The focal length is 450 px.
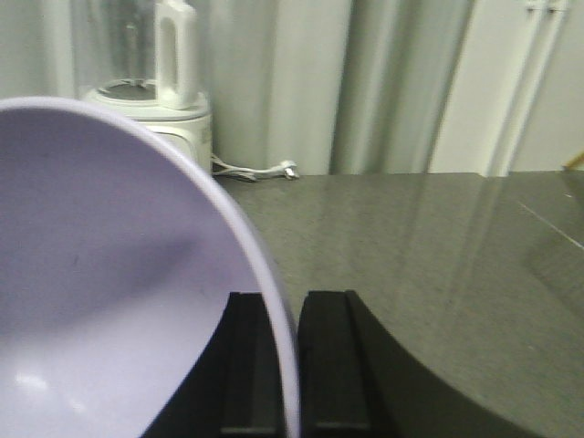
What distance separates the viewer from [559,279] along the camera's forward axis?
0.667m

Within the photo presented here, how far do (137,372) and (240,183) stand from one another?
730mm

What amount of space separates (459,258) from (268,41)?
0.504 metres

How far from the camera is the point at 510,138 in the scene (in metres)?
0.980

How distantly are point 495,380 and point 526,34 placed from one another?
689 millimetres

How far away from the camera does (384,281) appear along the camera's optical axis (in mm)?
627

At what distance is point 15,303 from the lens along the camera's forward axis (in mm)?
156

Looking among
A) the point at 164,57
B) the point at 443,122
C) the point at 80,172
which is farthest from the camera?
the point at 443,122

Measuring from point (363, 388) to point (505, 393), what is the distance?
46.9 centimetres

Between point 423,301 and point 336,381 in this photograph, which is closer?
point 336,381

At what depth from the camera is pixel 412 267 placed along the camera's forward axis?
0.662 meters

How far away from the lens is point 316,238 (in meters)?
0.715

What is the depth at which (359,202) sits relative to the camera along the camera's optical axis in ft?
2.772

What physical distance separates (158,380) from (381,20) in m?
0.819

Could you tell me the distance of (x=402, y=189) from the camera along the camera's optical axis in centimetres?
91.5

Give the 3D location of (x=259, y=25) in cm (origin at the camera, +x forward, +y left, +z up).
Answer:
(81.1, 5.9, 32.2)

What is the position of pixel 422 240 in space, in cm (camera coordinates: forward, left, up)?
(73.8, -21.0, -5.7)

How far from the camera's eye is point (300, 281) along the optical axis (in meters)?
0.612

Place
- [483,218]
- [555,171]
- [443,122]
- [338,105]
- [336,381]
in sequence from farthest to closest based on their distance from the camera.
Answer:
[555,171], [443,122], [338,105], [483,218], [336,381]

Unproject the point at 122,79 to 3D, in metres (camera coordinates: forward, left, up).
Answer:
(0.724, 0.270, 0.200)

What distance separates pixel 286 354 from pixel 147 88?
700 millimetres

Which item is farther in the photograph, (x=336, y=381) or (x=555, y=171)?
(x=555, y=171)

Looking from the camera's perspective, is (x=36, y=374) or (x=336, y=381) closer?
(x=336, y=381)
